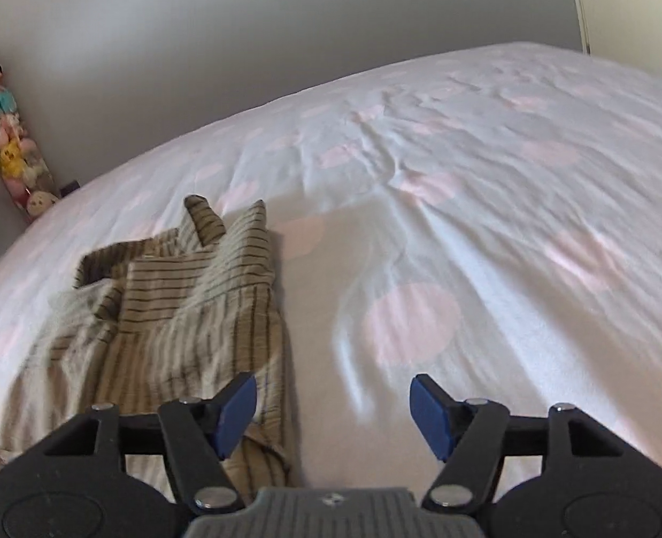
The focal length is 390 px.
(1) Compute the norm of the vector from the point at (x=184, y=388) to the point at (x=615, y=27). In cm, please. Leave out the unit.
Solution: 220.7
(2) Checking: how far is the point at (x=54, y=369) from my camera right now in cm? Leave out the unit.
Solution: 30.5
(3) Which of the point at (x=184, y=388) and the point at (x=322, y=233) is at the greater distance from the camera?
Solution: point at (x=322, y=233)
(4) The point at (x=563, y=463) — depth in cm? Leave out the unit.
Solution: 5.8
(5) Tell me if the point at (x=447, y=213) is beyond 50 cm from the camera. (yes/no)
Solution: No.
